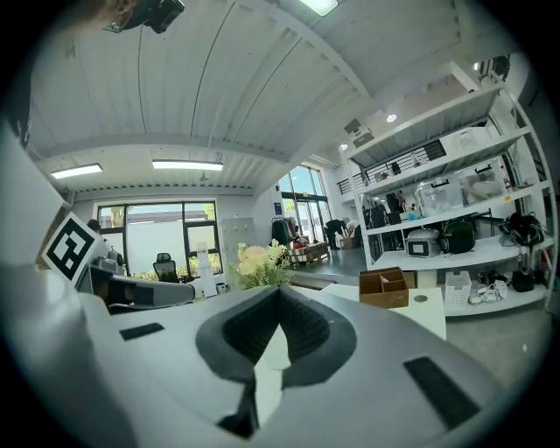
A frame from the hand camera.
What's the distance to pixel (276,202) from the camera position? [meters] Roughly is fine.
Approximately 4.73 m.
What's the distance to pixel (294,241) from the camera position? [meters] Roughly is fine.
Approximately 4.13 m.
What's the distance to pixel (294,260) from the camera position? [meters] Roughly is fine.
Approximately 3.41 m.
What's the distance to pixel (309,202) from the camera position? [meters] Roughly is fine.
Approximately 5.93 m.
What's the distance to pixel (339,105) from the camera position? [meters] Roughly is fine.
Approximately 1.51 m.
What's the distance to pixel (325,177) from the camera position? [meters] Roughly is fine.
Approximately 6.74 m.
